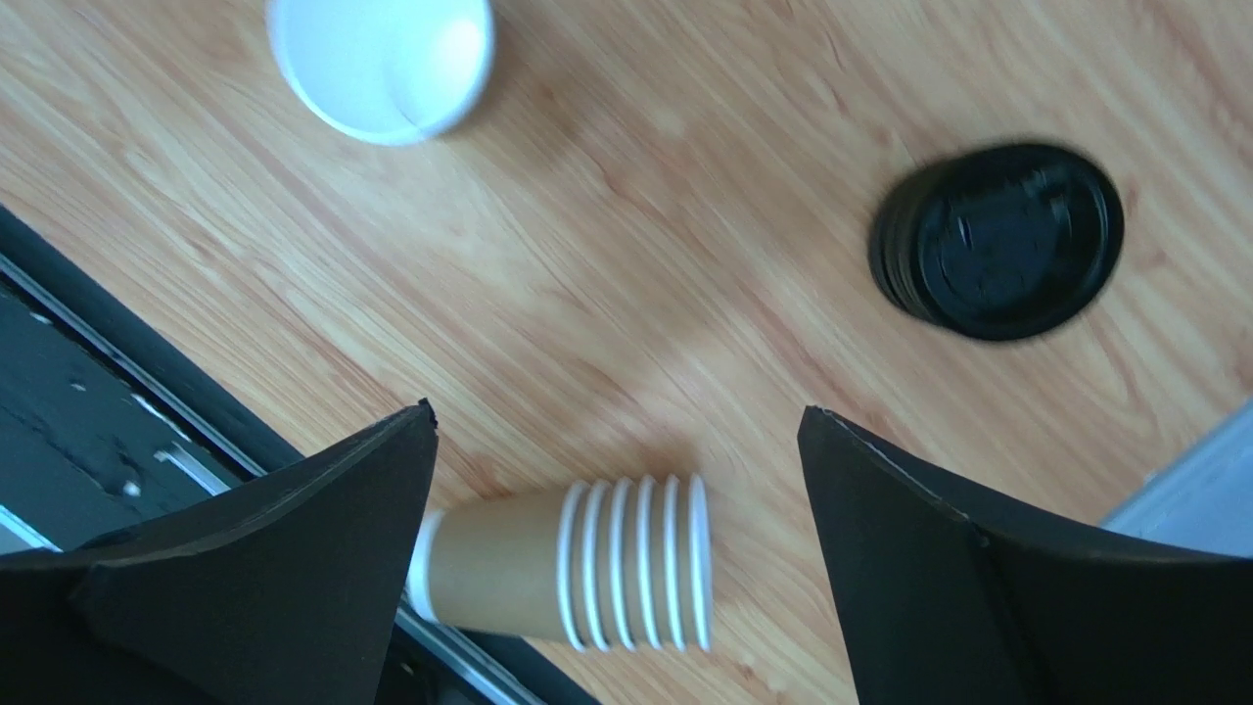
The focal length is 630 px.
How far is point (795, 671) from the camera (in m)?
0.41
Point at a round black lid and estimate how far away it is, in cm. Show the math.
Pixel: (1020, 223)
Opposite edges: (916, 242), (1121, 242)
Size in pixels = 1121 - 916 = 205 px
Real size: about 8.6 cm
Depth = focal length * real size / size in pixels = 630 * 8.6 / 205 = 26.4 cm
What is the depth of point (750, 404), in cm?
37.5
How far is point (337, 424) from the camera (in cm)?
38.5
